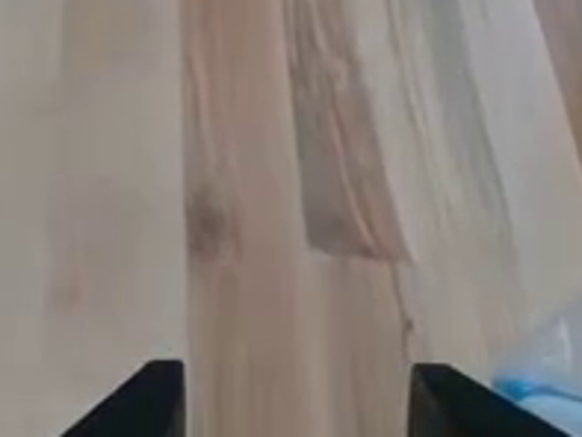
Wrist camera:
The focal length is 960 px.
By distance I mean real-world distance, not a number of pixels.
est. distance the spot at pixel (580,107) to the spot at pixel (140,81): 203 millimeters.
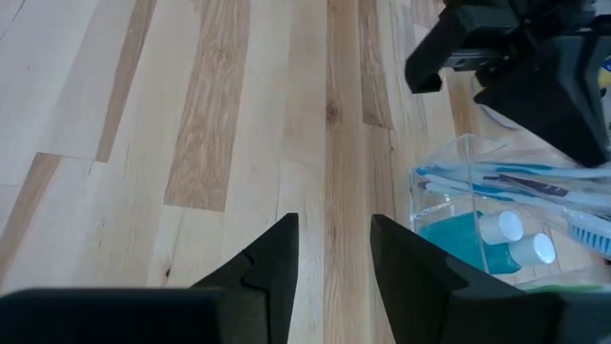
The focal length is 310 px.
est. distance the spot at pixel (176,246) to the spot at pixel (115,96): 131 millimeters.
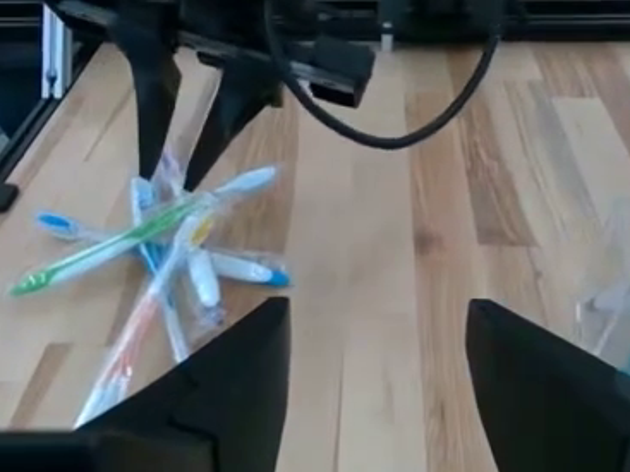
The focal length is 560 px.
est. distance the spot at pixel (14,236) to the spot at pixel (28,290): 66 millimeters.
